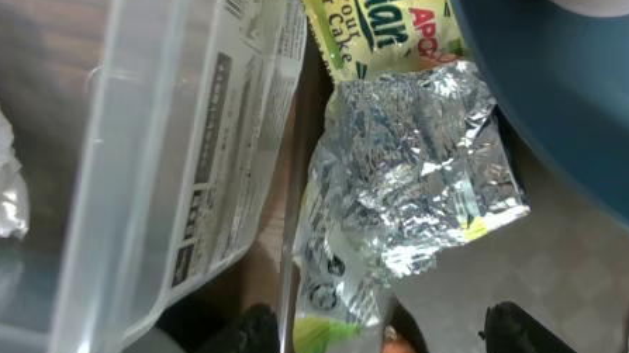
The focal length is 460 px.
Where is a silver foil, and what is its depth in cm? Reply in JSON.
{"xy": [413, 189], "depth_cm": 15.5}
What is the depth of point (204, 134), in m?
0.104
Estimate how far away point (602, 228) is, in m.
0.159
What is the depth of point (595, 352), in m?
0.159
